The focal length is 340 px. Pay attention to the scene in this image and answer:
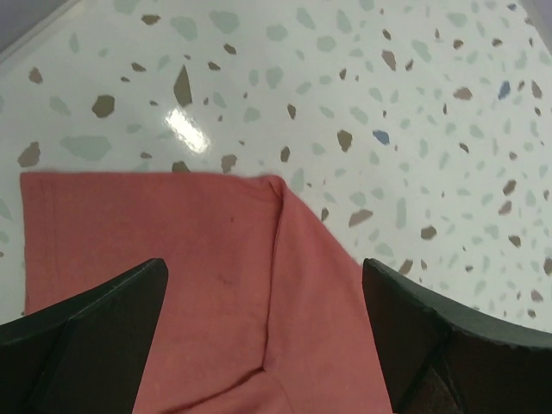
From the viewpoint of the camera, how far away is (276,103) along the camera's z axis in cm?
29.0

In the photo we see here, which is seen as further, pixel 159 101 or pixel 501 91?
pixel 501 91

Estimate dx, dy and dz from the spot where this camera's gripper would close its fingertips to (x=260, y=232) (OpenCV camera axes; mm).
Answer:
(-11, -5, 148)

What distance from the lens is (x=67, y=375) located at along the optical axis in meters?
0.078

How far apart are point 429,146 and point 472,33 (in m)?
0.124

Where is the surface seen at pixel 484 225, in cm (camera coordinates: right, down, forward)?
(21.8, 1.7, 35.9)

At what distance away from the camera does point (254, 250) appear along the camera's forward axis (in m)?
0.296

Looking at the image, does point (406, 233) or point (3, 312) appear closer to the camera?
point (3, 312)

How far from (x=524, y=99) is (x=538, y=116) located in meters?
0.027

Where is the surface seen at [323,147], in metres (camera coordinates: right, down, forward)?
(0.037, -0.057, 0.304)

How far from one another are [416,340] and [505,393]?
0.034m

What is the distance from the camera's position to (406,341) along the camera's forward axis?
9.8 cm

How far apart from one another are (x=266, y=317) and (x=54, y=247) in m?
0.181

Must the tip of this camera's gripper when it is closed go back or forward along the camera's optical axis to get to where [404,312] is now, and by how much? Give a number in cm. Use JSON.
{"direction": "back", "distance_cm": 4.9}

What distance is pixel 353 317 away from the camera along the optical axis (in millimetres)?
327

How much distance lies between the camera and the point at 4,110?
240 millimetres

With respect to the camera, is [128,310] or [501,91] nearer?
[128,310]

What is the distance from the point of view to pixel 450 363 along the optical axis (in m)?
0.073

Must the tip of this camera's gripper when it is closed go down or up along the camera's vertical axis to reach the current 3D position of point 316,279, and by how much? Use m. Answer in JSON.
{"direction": "down", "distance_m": 0.040}

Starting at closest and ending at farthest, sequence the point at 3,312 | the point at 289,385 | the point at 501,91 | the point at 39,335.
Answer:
the point at 39,335 → the point at 3,312 → the point at 289,385 → the point at 501,91

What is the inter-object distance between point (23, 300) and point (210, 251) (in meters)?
0.144

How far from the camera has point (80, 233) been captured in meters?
0.259

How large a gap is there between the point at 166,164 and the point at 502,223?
352 millimetres

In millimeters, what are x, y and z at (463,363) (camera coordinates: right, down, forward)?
(37, 31, 68)

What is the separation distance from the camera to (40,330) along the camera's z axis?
0.073 meters

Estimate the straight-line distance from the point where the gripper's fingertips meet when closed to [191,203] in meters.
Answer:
0.150

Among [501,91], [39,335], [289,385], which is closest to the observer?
[39,335]
